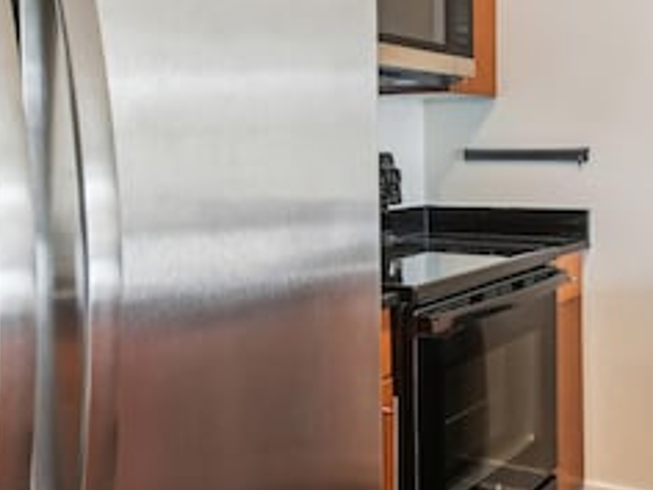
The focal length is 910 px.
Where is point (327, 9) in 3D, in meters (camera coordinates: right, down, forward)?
(0.01, -0.29, 1.14)

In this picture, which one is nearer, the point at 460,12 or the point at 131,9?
the point at 131,9

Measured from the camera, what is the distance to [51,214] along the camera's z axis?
82 centimetres

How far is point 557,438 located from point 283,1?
183 centimetres

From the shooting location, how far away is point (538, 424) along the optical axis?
2.38 metres

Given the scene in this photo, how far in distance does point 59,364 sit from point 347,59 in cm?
56

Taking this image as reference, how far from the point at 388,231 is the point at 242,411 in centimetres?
188

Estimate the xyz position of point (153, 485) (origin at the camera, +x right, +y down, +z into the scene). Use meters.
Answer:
(-0.16, 0.23, 0.93)

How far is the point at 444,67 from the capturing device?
2.29 metres

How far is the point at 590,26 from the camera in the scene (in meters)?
2.65

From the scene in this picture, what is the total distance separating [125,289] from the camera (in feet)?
2.84

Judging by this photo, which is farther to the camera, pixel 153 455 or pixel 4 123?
pixel 153 455

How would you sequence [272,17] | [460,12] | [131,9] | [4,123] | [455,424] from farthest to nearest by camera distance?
1. [460,12]
2. [455,424]
3. [272,17]
4. [131,9]
5. [4,123]

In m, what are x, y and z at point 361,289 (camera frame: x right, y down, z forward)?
(0.05, 0.06, 1.22)

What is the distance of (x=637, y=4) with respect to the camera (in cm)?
255

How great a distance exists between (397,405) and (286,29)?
0.97 m

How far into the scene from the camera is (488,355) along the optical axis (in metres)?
2.11

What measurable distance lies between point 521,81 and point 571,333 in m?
0.81

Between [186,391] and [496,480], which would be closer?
[186,391]

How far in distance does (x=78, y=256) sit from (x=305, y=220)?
1.16 ft

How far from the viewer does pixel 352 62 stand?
1196 millimetres

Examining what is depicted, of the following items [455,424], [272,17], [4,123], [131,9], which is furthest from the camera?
[455,424]

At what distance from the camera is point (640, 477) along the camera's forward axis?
2682 millimetres
